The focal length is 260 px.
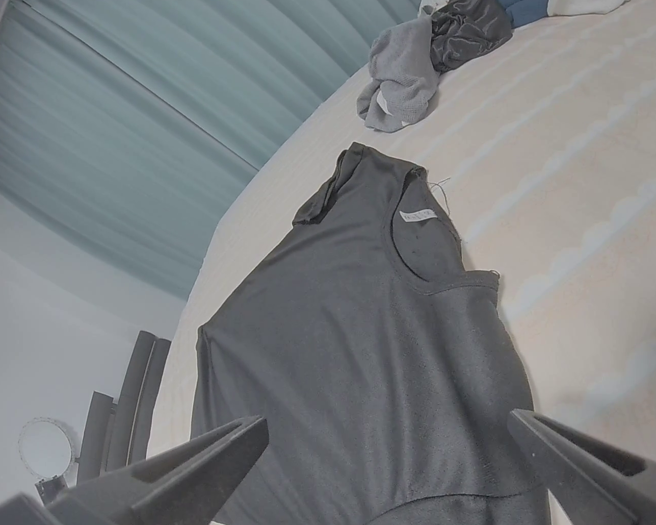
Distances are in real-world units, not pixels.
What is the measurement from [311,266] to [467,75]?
38.9 cm

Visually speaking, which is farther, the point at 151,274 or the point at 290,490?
the point at 151,274

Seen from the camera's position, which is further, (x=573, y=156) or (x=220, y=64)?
(x=220, y=64)

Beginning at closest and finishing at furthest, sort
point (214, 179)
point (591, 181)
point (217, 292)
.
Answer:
point (591, 181) → point (217, 292) → point (214, 179)

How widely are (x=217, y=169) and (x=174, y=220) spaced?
2.060 ft

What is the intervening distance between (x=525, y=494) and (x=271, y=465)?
0.807 ft

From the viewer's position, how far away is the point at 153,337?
2.097 metres

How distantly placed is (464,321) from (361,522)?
16.4 centimetres

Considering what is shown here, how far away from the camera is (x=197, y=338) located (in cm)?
70.7

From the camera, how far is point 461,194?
0.746 ft

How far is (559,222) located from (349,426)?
0.736 ft

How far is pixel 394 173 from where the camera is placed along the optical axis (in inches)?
12.48

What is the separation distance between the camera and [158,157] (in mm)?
1684

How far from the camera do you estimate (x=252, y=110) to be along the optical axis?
1.508 m

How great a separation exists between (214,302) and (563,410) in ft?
2.467

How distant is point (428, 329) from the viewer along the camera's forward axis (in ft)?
0.581

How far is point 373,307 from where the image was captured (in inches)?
9.33

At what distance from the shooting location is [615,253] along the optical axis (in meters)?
0.100

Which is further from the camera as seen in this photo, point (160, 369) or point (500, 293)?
point (160, 369)

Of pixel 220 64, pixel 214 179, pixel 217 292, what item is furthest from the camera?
pixel 214 179

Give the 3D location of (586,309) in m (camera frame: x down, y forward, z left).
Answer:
(0.024, 0.104, -0.145)

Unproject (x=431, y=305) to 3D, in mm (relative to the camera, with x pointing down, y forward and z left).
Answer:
(32, 188, -78)

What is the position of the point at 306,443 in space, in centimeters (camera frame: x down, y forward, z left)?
(16.6, 21.6, 2.6)
